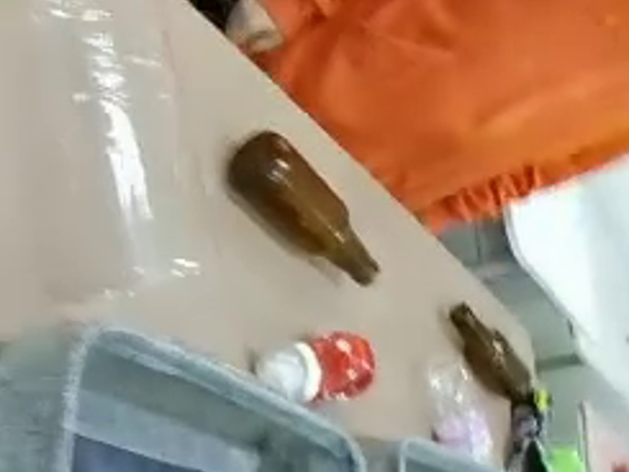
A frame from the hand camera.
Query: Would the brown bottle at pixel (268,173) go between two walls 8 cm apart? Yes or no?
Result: Yes.
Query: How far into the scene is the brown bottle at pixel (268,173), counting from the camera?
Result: About 71 cm.
